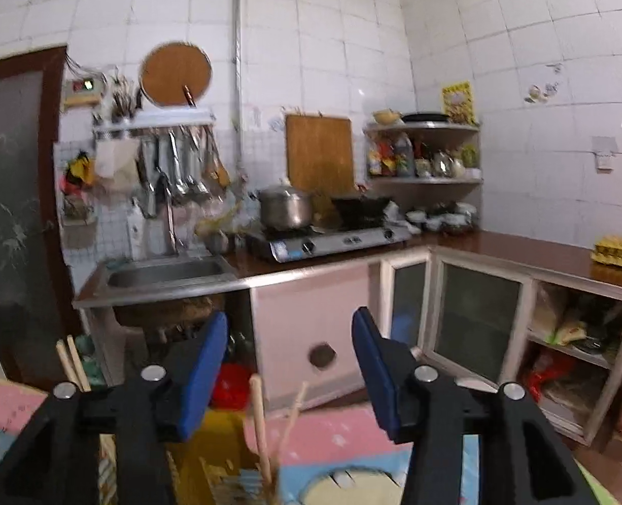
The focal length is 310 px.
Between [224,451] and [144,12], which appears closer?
[224,451]

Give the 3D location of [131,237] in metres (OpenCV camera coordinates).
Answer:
(-0.823, -0.062, 1.272)

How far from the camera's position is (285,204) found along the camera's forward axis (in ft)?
4.14

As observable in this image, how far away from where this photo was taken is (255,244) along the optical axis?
131.6 cm

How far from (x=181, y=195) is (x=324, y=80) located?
108.2 centimetres

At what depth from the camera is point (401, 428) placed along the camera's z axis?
68mm

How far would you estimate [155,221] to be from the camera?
134.4 centimetres

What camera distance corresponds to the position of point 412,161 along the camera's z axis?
1785mm

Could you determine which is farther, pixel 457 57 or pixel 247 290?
pixel 457 57

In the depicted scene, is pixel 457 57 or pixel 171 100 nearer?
pixel 171 100

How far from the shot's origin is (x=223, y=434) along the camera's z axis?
0.19m

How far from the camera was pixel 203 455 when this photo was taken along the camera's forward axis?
7.49 inches

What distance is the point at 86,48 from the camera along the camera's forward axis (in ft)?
3.27

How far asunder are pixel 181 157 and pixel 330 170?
83.5 centimetres

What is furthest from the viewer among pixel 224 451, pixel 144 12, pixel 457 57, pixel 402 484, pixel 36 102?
pixel 457 57

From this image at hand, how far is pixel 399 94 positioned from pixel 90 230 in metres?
2.11

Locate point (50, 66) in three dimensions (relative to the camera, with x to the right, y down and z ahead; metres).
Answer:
(-1.279, -0.907, 0.927)

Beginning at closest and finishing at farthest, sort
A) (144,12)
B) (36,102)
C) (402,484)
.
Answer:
1. (402,484)
2. (36,102)
3. (144,12)

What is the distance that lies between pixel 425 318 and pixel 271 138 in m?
1.25

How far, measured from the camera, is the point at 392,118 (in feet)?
5.62

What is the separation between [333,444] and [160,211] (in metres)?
1.31

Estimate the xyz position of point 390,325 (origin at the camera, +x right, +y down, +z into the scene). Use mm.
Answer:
(382, 347, 1431)

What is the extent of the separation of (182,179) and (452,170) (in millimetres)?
1465
